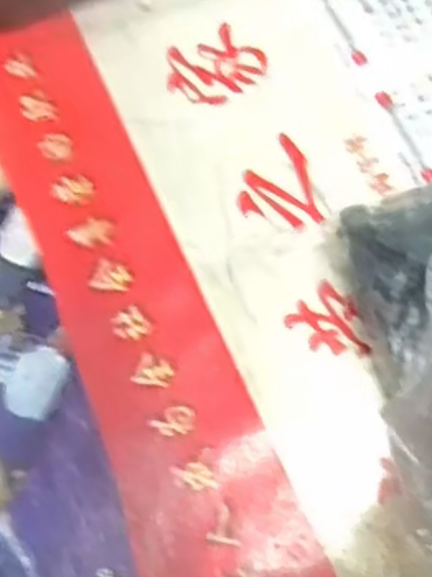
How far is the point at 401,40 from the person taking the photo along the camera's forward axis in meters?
0.515

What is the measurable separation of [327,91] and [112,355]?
18.2 centimetres

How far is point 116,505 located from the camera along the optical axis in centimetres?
40.7

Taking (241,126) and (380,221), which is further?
(241,126)

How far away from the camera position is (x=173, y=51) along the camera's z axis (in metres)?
0.521

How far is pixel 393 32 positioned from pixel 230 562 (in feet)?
0.982

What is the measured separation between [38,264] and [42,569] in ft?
0.494

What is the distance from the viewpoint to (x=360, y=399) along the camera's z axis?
0.420 metres

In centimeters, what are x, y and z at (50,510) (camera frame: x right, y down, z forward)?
(-7.3, 9.8, 40.8)

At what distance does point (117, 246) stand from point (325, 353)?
0.117 meters

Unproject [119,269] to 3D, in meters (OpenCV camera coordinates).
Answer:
(-0.047, -0.008, 0.465)

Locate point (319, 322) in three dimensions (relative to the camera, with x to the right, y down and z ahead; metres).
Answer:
(0.049, 0.016, 0.442)

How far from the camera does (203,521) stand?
400 mm

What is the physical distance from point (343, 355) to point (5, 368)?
15.7cm

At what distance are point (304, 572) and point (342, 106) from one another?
24.6 cm

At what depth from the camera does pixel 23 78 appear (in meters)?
0.519

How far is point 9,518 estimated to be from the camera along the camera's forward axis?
40.9 cm

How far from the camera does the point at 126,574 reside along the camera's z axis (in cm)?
39.1

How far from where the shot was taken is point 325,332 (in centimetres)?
44.0
